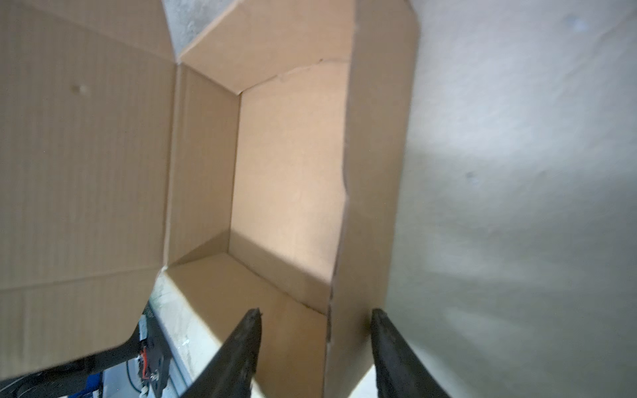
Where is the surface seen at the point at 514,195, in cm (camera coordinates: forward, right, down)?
(8.1, 7.2, 0.0)

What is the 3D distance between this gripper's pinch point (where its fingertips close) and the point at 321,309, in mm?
45

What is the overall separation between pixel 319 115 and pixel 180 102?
0.104 meters

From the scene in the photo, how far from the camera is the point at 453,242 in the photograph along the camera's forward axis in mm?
93

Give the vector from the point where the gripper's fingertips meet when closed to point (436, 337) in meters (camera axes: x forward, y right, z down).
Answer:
(0.002, 0.053, 0.006)

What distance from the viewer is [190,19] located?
285 mm

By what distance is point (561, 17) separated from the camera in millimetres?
74

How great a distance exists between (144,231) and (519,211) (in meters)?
0.208

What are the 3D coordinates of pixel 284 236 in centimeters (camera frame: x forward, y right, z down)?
(15.9, -2.2, 2.7)

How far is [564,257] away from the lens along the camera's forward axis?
0.239ft

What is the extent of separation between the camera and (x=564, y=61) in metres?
0.073

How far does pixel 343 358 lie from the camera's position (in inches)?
3.39

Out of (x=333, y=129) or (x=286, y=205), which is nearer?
(x=333, y=129)

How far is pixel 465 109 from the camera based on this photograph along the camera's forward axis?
9.1cm

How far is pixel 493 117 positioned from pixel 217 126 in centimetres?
18.3

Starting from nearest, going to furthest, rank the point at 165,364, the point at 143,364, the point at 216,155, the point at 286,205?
the point at 286,205, the point at 216,155, the point at 165,364, the point at 143,364

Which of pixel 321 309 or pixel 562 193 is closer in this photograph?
pixel 562 193

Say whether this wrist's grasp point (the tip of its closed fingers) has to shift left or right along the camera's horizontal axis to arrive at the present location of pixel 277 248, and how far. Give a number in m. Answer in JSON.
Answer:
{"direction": "left", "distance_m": 0.027}

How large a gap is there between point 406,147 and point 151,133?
0.162 metres

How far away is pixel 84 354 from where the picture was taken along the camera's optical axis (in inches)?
5.50

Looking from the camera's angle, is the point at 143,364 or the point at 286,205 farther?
the point at 143,364

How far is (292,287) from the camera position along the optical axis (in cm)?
15.3

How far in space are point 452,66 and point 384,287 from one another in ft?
0.315

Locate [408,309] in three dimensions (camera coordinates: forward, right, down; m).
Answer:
(0.104, 0.043, 0.049)

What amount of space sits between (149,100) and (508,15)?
0.193m

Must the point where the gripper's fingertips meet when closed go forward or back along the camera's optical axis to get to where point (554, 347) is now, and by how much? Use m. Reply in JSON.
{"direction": "back", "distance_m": 0.021}

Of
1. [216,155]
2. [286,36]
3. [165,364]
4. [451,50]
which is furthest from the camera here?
[165,364]
